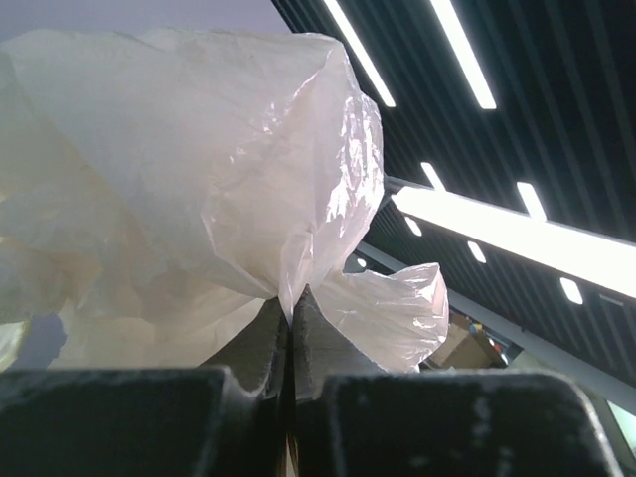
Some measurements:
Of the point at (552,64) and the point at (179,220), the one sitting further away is the point at (552,64).
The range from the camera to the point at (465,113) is 256 cm.
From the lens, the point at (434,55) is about 238 cm away.
